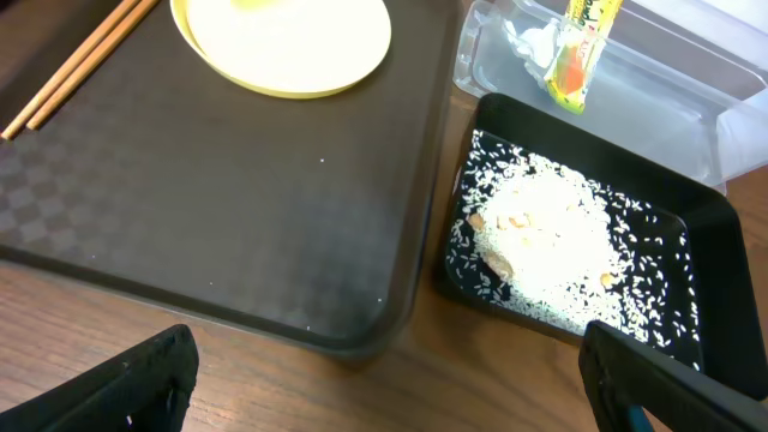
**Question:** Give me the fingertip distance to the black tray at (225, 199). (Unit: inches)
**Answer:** Around 8.5 in to the black tray at (225, 199).

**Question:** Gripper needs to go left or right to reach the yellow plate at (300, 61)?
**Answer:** Left.

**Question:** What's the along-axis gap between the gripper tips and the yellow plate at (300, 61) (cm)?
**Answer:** Still 29.3 cm.

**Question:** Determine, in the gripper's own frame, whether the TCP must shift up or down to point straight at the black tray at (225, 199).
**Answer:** The gripper should go down.

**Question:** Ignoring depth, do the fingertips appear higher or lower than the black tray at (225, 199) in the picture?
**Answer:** The fingertips are lower in the picture.

